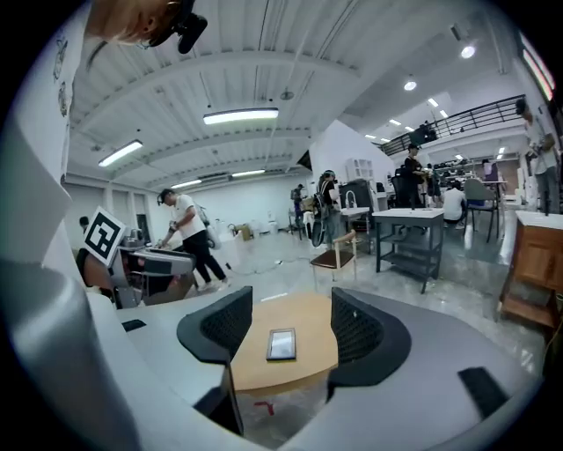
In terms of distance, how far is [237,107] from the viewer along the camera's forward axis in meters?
1.778

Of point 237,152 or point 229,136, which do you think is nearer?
point 229,136

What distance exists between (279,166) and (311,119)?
264.9 centimetres

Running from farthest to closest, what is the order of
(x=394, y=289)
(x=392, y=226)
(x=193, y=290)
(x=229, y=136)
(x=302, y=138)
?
(x=302, y=138) → (x=229, y=136) → (x=392, y=226) → (x=193, y=290) → (x=394, y=289)

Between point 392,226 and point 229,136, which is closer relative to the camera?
point 392,226

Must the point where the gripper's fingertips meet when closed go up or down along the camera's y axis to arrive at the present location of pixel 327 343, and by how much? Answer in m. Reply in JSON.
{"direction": "down", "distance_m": 0.421}

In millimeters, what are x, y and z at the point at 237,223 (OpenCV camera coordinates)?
(-2010, -87, 5120)

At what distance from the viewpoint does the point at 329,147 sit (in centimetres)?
283.0

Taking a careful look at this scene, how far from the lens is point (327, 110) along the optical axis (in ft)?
6.733

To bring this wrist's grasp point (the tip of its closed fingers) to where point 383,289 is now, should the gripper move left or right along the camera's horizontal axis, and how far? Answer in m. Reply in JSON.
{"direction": "right", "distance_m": 1.050}

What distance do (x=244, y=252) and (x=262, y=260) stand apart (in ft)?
3.405

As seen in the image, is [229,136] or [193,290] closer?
[193,290]

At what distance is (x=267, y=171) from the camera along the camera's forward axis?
202.08 inches

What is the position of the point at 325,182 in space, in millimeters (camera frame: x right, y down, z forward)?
(581, -672, 1993)

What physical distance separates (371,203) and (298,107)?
239.6 centimetres

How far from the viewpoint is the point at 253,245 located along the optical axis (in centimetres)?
419.1

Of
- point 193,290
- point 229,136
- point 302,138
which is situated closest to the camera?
point 193,290

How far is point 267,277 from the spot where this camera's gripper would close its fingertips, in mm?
2058

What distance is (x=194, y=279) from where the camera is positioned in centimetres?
181.7

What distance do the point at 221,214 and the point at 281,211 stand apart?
2527 millimetres

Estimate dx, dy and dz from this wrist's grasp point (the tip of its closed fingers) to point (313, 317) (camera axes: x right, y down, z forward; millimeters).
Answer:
(133, 404, 470)

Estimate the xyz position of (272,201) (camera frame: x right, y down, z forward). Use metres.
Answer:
(-0.673, -1.030, 5.562)

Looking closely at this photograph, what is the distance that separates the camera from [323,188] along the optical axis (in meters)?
1.988

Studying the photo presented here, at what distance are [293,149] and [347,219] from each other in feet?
10.376

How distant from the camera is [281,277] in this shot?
192.2cm

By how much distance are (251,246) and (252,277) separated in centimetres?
225.0

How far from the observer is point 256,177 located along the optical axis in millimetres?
5037
